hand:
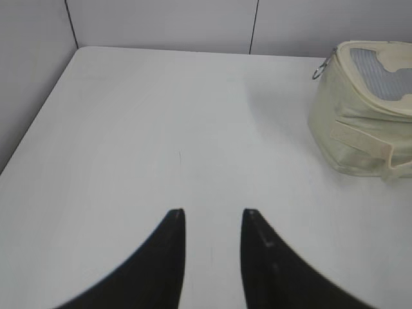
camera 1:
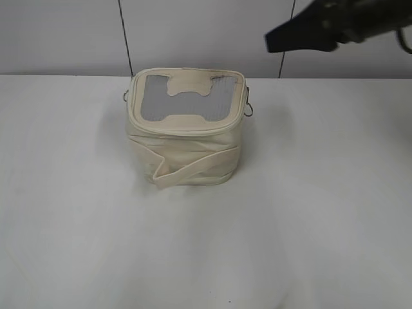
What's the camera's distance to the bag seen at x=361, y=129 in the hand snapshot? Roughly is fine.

433 mm

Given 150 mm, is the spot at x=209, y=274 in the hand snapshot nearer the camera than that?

No

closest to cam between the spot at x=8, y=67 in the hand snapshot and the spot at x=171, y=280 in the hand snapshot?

The spot at x=171, y=280 in the hand snapshot

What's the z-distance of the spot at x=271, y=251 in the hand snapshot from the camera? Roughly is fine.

86 mm

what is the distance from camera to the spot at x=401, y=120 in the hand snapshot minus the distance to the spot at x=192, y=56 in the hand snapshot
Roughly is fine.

-325 mm

